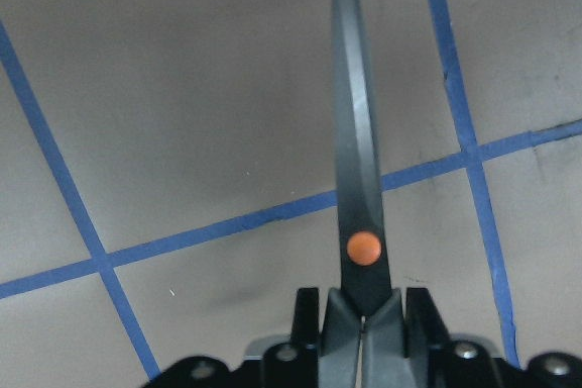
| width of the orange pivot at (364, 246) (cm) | 1.0 |
